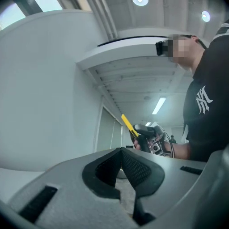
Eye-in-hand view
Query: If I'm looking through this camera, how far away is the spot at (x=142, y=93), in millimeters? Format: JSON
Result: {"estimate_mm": 2143}
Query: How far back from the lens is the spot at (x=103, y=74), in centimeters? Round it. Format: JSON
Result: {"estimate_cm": 165}
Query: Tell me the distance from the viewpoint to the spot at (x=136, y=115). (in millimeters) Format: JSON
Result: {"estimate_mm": 3933}
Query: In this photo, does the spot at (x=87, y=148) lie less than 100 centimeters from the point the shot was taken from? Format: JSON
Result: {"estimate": false}
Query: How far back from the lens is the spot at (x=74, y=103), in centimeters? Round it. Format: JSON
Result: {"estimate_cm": 111}
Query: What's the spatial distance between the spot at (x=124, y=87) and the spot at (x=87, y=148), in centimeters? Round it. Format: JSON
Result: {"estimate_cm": 198}
